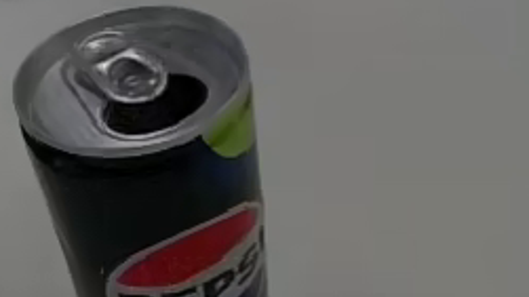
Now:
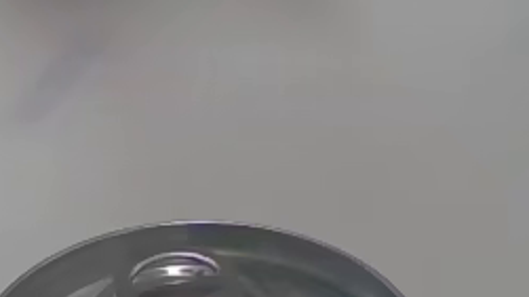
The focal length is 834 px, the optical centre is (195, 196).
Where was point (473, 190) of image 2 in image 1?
[370, 27]
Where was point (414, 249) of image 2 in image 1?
[320, 72]
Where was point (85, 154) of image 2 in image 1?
[61, 17]
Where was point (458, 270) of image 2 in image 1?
[353, 85]
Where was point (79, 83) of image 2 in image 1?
out of view
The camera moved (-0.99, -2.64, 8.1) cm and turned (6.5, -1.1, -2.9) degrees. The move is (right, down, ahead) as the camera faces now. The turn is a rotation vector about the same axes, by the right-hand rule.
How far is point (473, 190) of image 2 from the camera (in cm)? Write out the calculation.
Match in image 1: (370, 27)
Lens distortion: small
Without the rotation = (370, 27) rotated by (-6.5, 1.1, 2.9) degrees = (390, 132)
Disparity in x = 390 - 473 = -83 px
Pixels from centre = 390 - 195 = 195 px
Depth = (focal length * move right - pixels from centre * move ahead) / disparity = (834 * (-0.99) - 195 * 8.1) / (-83) = (-825.66 - 1579.5) / (-83) = -2405.16 / (-83) = 29.0 cm
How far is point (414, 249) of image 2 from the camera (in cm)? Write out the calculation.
Match in image 1: (320, 72)
Lens distortion: small
Without the rotation = (320, 72) rotated by (-6.5, 1.1, 2.9) degrees = (339, 174)
Disparity in x = 339 - 414 = -75 px
Pixels from centre = 339 - 195 = 144 px
Depth = (focal length * move right - pixels from centre * move ahead) / disparity = (834 * (-0.99) - 144 * 8.1) / (-75) = (-825.66 - 1166.4) / (-75) = -1992.06 / (-75) = 26.6 cm
